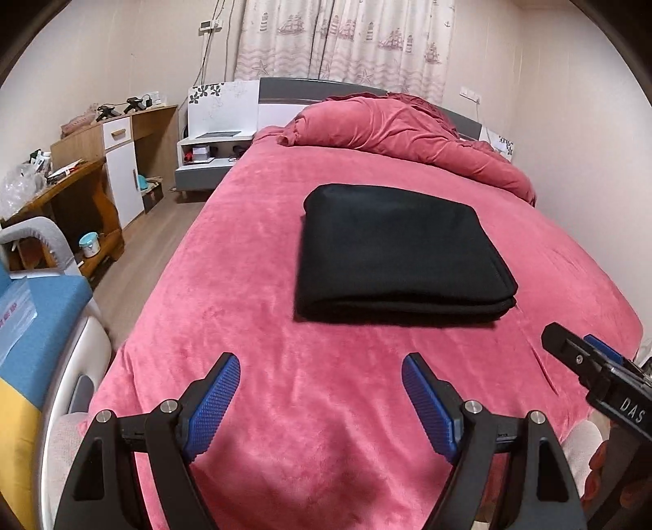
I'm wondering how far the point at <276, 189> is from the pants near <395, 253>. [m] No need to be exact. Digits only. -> 0.38
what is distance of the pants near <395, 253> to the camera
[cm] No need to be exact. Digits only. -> 29
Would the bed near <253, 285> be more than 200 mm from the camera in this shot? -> Yep.
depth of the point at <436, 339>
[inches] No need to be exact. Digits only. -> 11
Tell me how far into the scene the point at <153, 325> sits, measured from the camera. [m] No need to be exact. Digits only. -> 0.25
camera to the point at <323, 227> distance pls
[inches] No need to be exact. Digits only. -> 12
